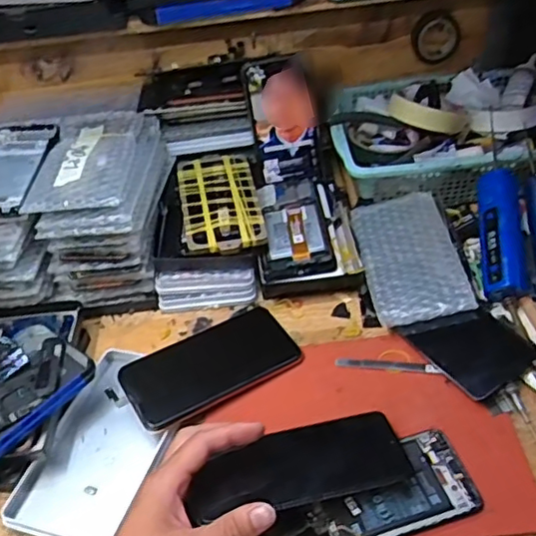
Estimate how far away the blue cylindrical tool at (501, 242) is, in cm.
61.0
